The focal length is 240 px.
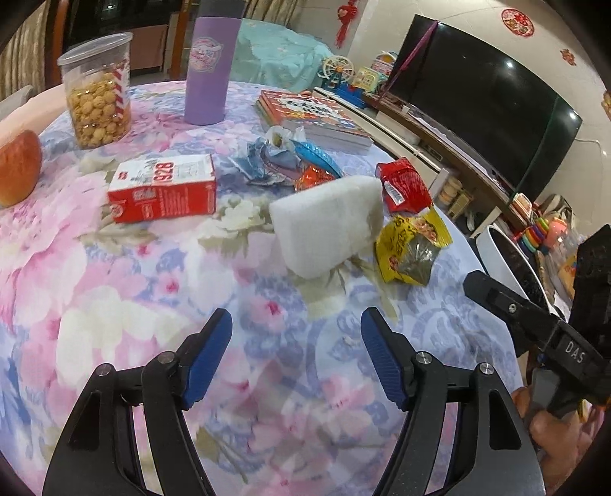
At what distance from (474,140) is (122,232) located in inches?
60.27

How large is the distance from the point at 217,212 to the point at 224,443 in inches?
6.38

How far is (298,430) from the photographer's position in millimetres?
103

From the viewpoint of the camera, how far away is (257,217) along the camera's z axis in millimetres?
187

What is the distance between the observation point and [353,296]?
0.166 metres

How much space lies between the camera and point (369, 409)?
0.383 feet

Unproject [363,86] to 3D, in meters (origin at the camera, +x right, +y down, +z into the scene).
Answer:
(0.500, -1.190, 1.344)

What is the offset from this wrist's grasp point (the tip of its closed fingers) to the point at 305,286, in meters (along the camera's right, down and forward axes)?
(0.008, -0.011, 0.029)

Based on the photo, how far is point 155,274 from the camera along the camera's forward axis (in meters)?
0.134

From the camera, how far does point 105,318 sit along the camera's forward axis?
0.349 feet

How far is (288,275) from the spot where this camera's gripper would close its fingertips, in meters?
0.036

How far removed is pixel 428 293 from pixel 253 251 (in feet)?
0.523

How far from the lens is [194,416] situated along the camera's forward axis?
0.093 m

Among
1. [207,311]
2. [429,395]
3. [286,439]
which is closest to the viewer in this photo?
[429,395]

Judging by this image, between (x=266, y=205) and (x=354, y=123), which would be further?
(x=354, y=123)

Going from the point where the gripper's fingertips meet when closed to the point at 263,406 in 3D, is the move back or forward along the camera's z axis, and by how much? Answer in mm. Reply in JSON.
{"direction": "back", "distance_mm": 23}

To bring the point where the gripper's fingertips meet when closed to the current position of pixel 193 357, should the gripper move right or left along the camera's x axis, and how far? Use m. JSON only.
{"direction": "left", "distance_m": 0.036}

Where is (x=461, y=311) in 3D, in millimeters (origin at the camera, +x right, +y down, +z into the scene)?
(167, 60, 187)

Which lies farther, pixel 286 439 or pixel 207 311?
pixel 207 311

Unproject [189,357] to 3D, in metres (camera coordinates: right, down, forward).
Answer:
(-0.038, 0.039, 0.073)

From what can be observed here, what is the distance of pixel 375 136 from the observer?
1282 mm

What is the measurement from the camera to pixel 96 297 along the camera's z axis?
0.362 feet

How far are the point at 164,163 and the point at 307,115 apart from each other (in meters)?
0.245

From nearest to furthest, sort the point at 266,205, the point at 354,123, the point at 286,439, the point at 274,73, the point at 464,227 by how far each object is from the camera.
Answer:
1. the point at 286,439
2. the point at 266,205
3. the point at 354,123
4. the point at 464,227
5. the point at 274,73

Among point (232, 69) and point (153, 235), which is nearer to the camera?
point (153, 235)

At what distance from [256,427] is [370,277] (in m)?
0.137

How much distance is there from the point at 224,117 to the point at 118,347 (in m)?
0.335
